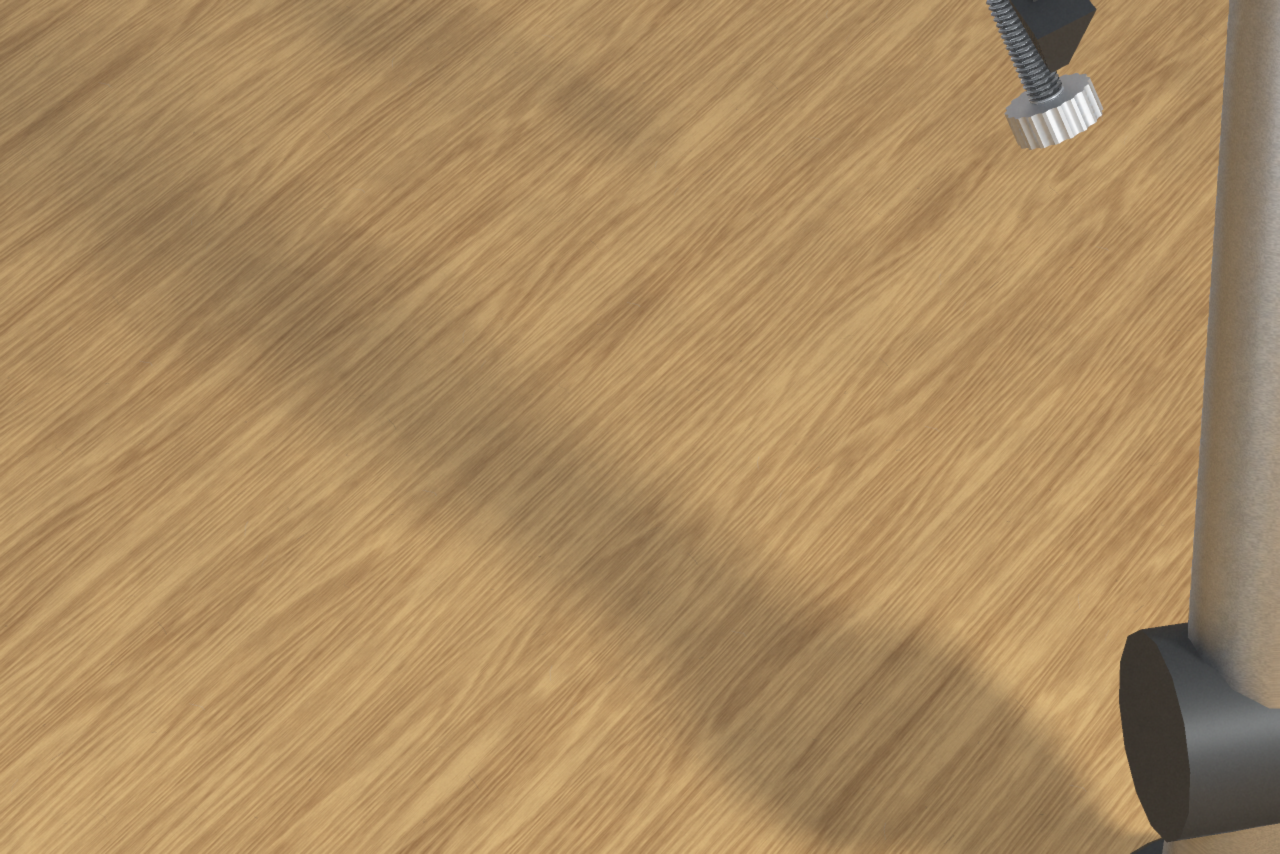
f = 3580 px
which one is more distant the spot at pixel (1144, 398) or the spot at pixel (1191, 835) the spot at pixel (1144, 398)
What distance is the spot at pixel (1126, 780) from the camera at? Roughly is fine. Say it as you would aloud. one hundred eighty centimetres
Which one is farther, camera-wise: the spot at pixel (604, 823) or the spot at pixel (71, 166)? the spot at pixel (71, 166)
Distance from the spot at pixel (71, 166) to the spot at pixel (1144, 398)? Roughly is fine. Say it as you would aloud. sixty-seven centimetres
